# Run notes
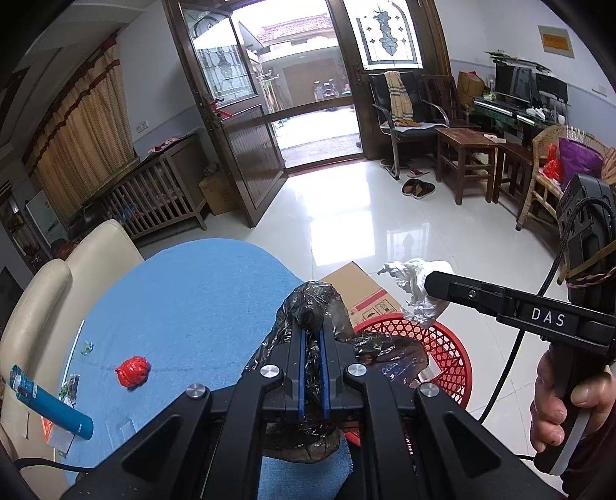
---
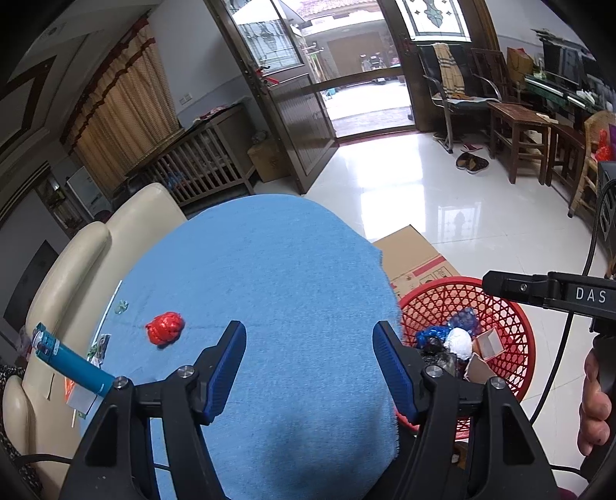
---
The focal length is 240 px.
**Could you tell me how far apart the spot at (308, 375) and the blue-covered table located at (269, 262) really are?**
~0.22 meters.

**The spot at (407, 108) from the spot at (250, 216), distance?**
~2.69 meters.

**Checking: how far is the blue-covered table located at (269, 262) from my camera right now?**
~0.42 meters.

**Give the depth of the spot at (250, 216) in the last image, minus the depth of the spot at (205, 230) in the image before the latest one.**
-1.49 meters.

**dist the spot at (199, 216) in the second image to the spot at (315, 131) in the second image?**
~1.61 meters.

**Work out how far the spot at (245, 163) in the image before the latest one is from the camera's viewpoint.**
~1.70 meters.

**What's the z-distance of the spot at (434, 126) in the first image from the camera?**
~1.45 meters.

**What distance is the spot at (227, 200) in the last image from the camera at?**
~2.27 meters.

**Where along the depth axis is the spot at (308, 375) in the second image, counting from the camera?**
~0.26 meters.

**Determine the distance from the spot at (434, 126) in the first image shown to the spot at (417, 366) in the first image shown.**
~2.01 meters.

